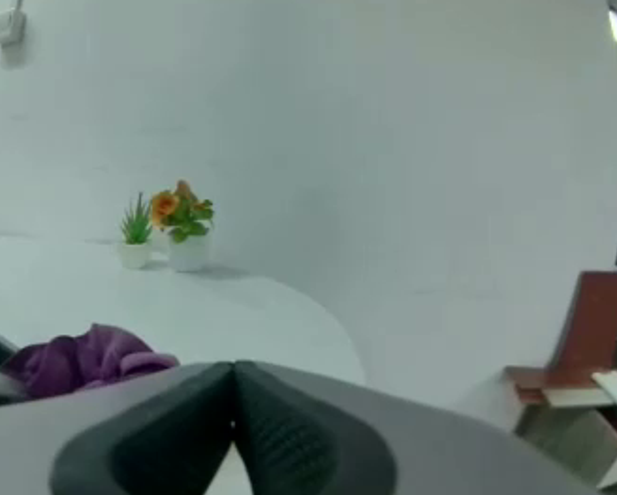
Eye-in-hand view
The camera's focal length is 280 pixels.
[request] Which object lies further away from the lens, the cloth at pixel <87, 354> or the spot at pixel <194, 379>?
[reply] the cloth at pixel <87, 354>
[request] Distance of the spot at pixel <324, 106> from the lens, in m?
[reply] 0.573m
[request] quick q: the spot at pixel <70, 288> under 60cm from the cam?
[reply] yes
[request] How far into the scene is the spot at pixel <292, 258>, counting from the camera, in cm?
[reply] 63.9cm
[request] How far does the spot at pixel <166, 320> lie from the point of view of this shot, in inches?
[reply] 12.0in
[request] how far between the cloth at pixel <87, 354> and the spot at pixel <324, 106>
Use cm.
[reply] 59.7cm
